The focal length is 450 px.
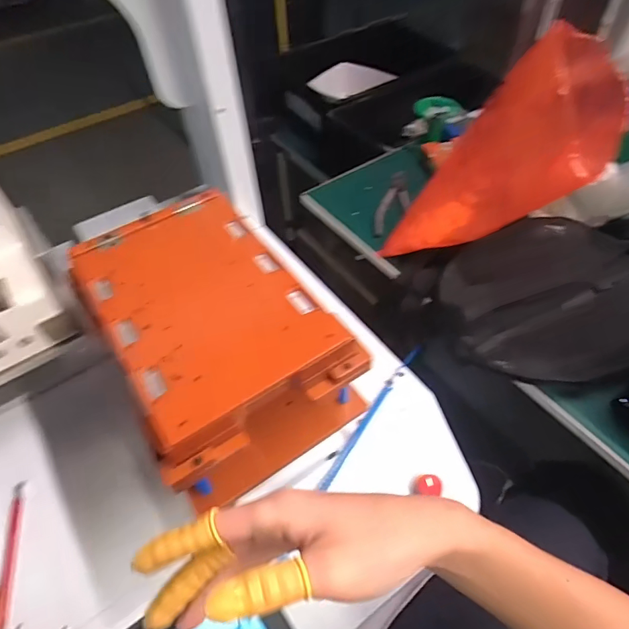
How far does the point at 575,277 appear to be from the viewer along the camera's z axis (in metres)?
0.547

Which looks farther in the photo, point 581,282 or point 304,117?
point 304,117

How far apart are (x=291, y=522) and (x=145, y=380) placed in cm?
17.2

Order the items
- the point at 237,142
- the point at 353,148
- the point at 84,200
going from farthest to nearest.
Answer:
the point at 84,200 → the point at 353,148 → the point at 237,142

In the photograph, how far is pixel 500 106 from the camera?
0.512 meters

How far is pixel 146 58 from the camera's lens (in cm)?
55.1

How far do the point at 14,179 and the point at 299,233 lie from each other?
2.998 feet

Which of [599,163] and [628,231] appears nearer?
[599,163]

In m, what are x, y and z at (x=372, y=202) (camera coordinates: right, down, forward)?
(0.090, -0.173, 0.699)

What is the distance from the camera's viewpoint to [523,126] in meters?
0.483

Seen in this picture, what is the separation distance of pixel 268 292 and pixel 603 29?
3.344 ft

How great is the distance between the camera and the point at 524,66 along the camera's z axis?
1.617ft

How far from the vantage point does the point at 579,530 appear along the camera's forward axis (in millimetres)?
497

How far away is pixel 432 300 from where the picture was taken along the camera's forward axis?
1.853 ft

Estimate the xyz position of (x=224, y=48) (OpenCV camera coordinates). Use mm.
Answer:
(-101, -298, 516)

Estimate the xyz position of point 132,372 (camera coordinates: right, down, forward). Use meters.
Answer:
(-0.141, 0.045, 0.353)

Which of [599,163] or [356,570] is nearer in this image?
[356,570]

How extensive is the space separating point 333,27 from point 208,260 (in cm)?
148.3

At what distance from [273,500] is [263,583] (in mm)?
42

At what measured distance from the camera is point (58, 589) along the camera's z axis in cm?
41.5

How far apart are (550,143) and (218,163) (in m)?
0.407

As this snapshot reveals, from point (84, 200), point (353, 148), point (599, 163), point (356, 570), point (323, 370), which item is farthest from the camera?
point (84, 200)

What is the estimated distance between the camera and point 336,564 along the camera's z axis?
0.228 metres
